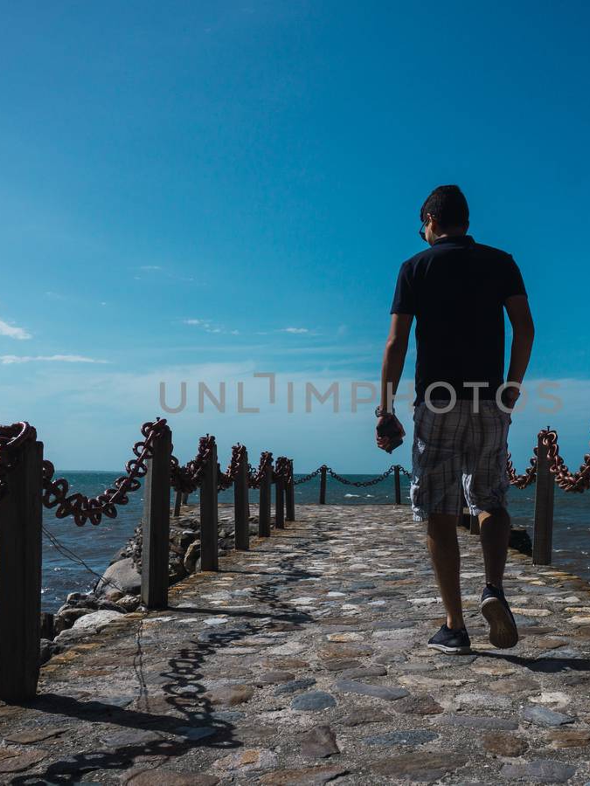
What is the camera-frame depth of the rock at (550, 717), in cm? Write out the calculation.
Edge pixels: (523, 709), (570, 723)
True size parallel to the image plane: about 19.5 cm
Size in the image = sqrt((570 - 523)^2 + (723 - 709)^2) = 49 px
Focal length: about 760 px
Depth = focal length * true size / size in the image = 760 * 19.5 / 49 = 302.4 cm
